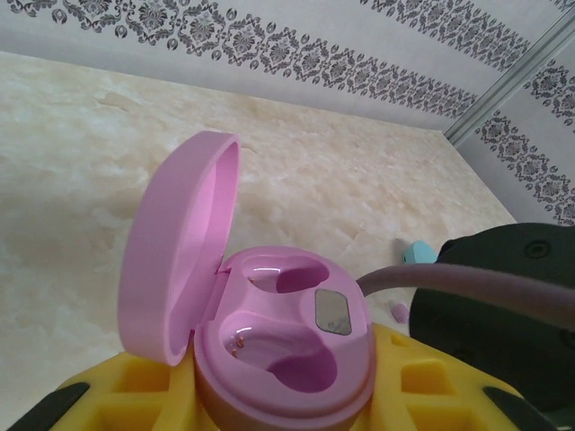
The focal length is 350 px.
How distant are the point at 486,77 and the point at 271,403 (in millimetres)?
902

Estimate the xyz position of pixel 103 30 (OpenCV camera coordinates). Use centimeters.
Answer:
(-19.9, -21.0, 39.1)

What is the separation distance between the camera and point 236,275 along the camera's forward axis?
9.2cm

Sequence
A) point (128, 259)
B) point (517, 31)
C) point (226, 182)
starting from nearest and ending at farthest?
point (128, 259), point (226, 182), point (517, 31)

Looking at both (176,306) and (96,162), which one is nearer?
(176,306)

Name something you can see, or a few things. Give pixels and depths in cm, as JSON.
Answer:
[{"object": "pink case", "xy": [287, 359], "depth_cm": 7.7}]

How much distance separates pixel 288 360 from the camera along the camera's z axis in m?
0.077

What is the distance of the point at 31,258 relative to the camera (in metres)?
0.251

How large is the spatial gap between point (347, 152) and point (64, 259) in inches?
16.89

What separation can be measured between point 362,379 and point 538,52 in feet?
3.051

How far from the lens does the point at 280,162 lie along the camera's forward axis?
0.463 meters

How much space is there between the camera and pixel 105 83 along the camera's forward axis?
0.398 metres

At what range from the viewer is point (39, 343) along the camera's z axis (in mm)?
222

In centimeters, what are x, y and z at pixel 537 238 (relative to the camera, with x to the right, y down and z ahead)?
(7.5, 0.6, 10.2)

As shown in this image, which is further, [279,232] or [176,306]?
[279,232]

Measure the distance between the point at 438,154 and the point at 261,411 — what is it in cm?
78.9

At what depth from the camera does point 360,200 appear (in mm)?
497

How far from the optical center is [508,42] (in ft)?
2.281
